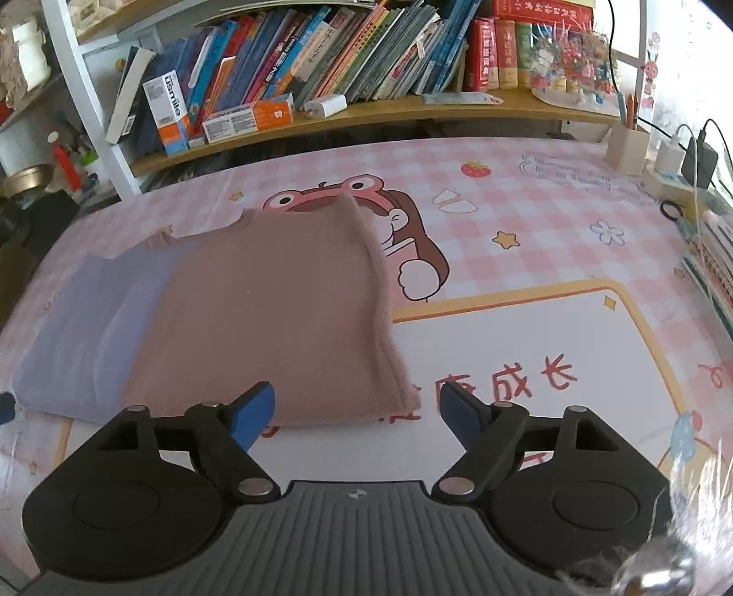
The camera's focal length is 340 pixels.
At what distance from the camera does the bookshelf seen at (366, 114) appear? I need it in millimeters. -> 455 millimeters.
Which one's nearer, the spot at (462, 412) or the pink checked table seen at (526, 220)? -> The spot at (462, 412).
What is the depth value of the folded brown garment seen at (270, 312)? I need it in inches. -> 10.2 inches.
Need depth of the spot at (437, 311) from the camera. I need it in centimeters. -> 24.8 centimeters.
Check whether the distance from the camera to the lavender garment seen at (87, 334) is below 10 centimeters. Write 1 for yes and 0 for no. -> 0
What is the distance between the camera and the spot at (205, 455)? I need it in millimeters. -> 66 millimeters.
